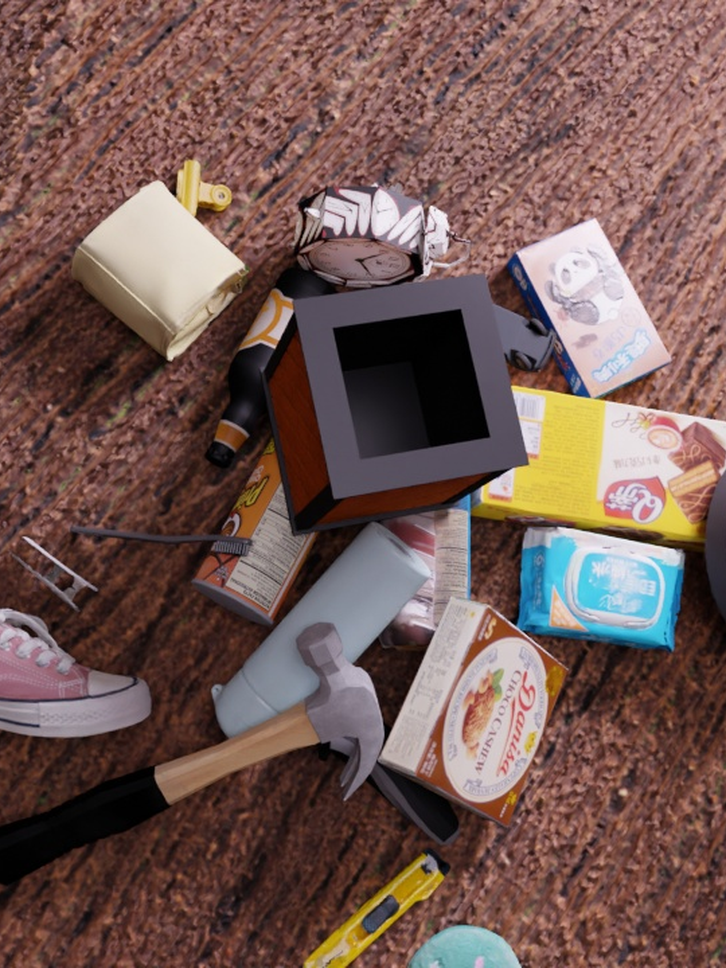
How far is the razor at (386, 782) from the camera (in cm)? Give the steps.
Edges: (326, 746), (453, 841)
True span across the line of sight ~ 13.0 cm
Span in the image = sqrt((453 - 326)**2 + (841 - 746)**2) = 159 px
Focal length ~ 1230 px
Depth = focal length * true span / span in the image = 1230 * 13.0 / 159 = 100.6 cm
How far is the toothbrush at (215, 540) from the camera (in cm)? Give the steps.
Edges: (72, 525), (252, 547)
True span across the line of sight ~ 14.7 cm
Span in the image = sqrt((252 - 72)**2 + (547 - 525)**2) = 181 px
Depth = focal length * true span / span in the image = 1230 * 14.7 / 181 = 99.9 cm
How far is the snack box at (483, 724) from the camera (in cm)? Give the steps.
Edges: (517, 627), (441, 793)
True span across the line of sight ~ 14.7 cm
Span in the image = sqrt((517 - 441)**2 + (793 - 627)**2) = 183 px
Depth = focal length * true span / span in the image = 1230 * 14.7 / 183 = 98.8 cm
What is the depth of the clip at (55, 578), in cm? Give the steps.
Edges: (21, 536), (94, 592)
True span across the line of sight ~ 7.5 cm
Span in the image = sqrt((94 - 21)**2 + (592 - 536)**2) = 92 px
Depth = focal length * true span / span in the image = 1230 * 7.5 / 92 = 100.3 cm
